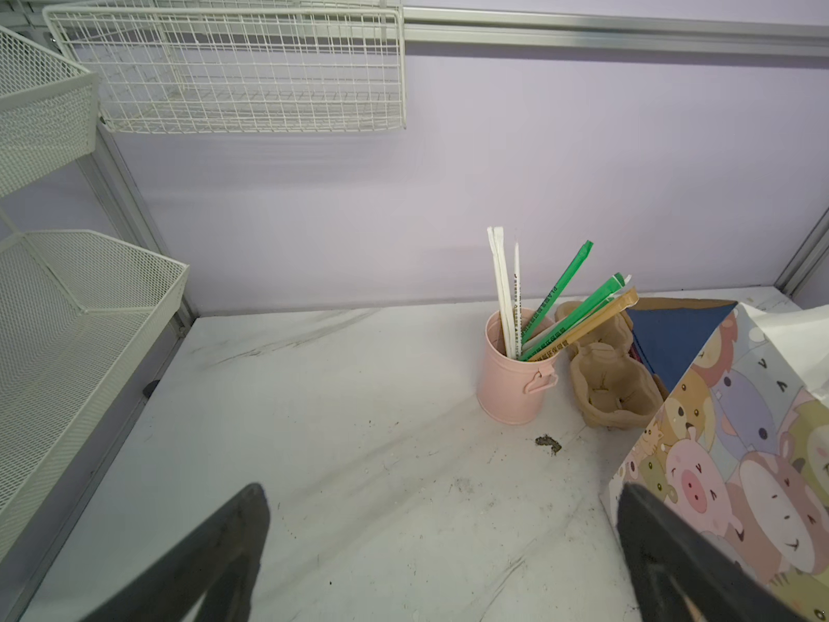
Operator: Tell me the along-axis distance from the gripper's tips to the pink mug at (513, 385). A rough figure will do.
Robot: 27 centimetres
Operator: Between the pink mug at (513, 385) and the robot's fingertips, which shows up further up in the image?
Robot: the pink mug at (513, 385)
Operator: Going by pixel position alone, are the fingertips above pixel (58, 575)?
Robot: yes
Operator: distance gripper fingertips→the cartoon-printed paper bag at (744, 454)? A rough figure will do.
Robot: 22 centimetres
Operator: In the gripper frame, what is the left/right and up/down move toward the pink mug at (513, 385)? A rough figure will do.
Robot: 8 centimetres to the right, then 18 centimetres down
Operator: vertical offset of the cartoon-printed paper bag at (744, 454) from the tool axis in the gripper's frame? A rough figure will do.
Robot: 8 centimetres down
